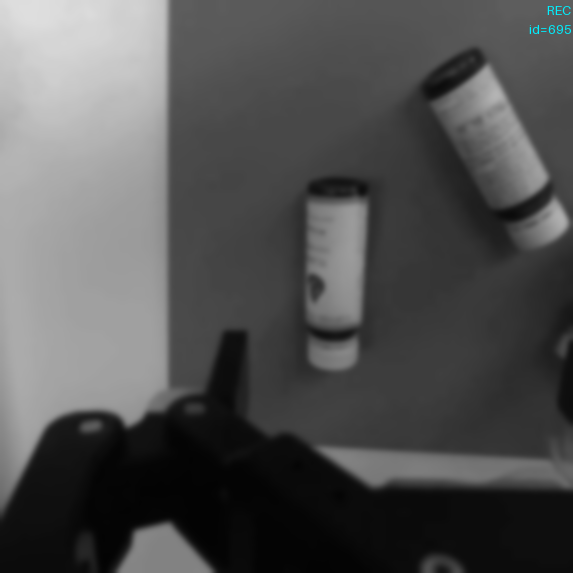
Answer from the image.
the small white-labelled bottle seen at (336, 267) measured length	8 cm
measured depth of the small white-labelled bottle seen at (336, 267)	23 cm
